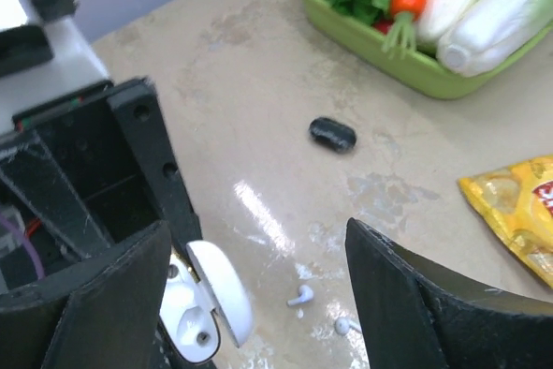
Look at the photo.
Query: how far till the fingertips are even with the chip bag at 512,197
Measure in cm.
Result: Roughly 18.5 cm
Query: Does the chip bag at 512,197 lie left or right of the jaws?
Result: Right
